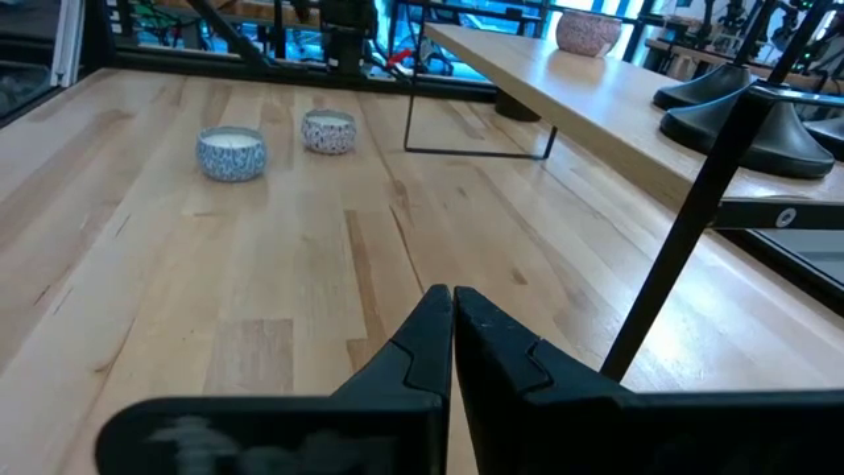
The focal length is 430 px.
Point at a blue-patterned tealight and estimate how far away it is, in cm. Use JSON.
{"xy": [230, 145], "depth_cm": 38.0}
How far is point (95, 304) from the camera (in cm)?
24.7
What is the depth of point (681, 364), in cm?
28.0
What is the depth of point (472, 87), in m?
0.78
